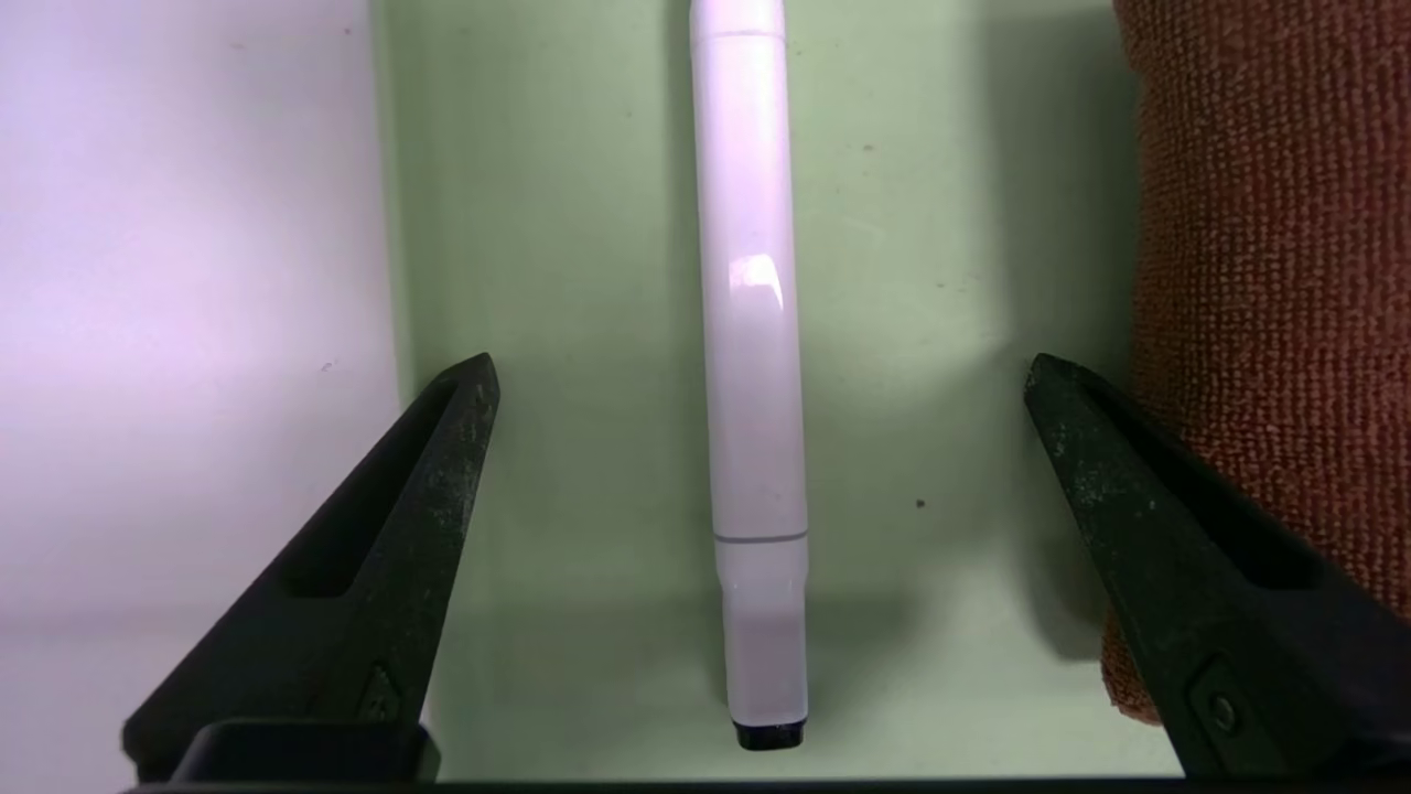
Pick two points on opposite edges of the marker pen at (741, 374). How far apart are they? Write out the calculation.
Actual span ≈ 1.5 cm
Endpoints: (705, 376), (800, 372)
Span in the image = √((800 − 705)² + (376 − 372)²) = 95 px
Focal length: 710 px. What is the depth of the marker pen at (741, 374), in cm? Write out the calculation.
Distance = focal length × actual span ÷ span in the image = 710 × 1.5 ÷ 95 = 11.2 cm
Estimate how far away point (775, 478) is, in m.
0.113
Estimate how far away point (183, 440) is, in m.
0.132
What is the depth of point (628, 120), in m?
0.125
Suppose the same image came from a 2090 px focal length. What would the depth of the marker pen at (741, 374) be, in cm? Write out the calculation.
Distance = focal length × actual span ÷ span in the image = 2090 × 1.5 ÷ 95 = 33.0 cm
